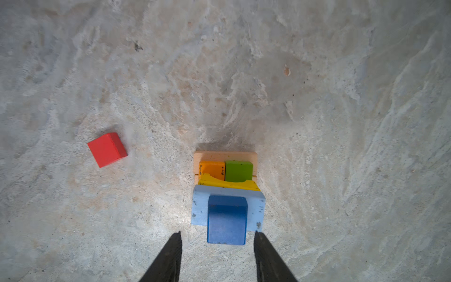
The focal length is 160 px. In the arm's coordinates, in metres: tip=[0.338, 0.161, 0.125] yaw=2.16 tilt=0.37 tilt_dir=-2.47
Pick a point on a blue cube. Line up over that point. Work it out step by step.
Blue cube: pixel (227, 208)
Where the gripper would land: (216, 224)
Error right in the picture ≈ 0.008 m
Error up in the picture ≈ 0.012 m
Picture right, in the arm's axes = (cos(yaw), sin(yaw)) = (cos(2.16), sin(2.16)) = (-0.556, 0.831)
Picture up, in the arm's axes = (-sin(yaw), cos(yaw)) = (-0.831, -0.556)
Move = error right × picture right + error up × picture up = 0.008 × (-0.556, 0.831) + 0.012 × (-0.831, -0.556) = (-0.014, 0.000) m
Goal = tip + move = (0.338, 0.161) + (-0.014, 0.000) = (0.324, 0.161) m
Length of the move = √((-0.014)² + 0.000²) = 0.014 m
Already lined up (within 0.02 m)? 0.014 < 0.02, so yes
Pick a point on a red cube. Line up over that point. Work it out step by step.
Red cube: pixel (107, 148)
Where the gripper would land: (216, 224)
Error right in the picture ≈ -0.129 m
Error up in the picture ≈ 0.046 m
Picture right, in the arm's axes = (cos(yaw), sin(yaw)) = (cos(2.16), sin(2.16)) = (-0.556, 0.831)
Picture up, in the arm's axes = (-sin(yaw), cos(yaw)) = (-0.831, -0.556)
Move = error right × picture right + error up × picture up = -0.129 × (-0.556, 0.831) + 0.046 × (-0.831, -0.556) = (0.033, -0.133) m
Goal = tip + move = (0.338, 0.161) + (0.033, -0.133) = (0.371, 0.028) m
Length of the move = √(0.033² + (-0.133)²) = 0.137 m
Already lined up (within 0.02 m)? 0.137 ≥ 0.02, so no
